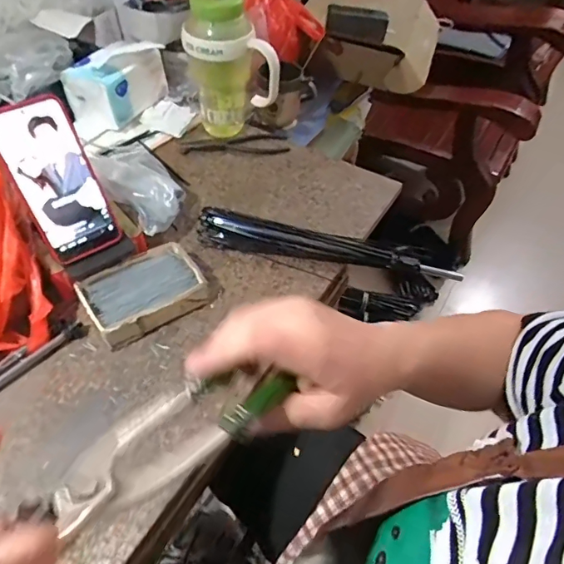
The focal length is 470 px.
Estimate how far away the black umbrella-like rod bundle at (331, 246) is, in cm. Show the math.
Edge pixels: (200, 223), (463, 277)
Actual span ≈ 35.5 cm
Span in pixels = √((463 − 200)² + (277 − 223)²) = 268 px
Depth = focal length × actual span ÷ span in pixels = 470 × 35.5 ÷ 268 = 62.3 cm
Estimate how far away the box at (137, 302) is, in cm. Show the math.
Edge pixels: (100, 335), (214, 278)
Actual span ≈ 15.0 cm
Span in pixels = √((214 − 100)² + (335 − 278)²) = 127 px
Depth = focal length × actual span ÷ span in pixels = 470 × 15.0 ÷ 127 = 55.5 cm
